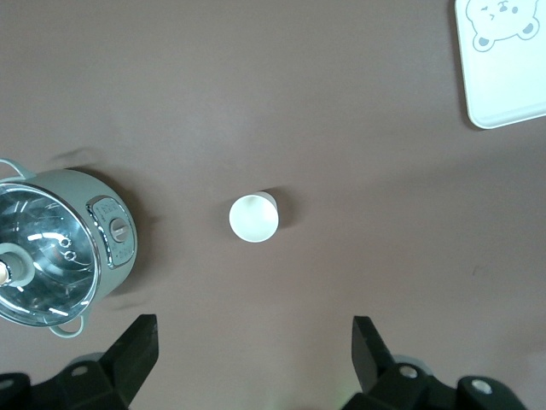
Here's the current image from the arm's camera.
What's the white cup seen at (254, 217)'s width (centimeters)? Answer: 7.9 cm
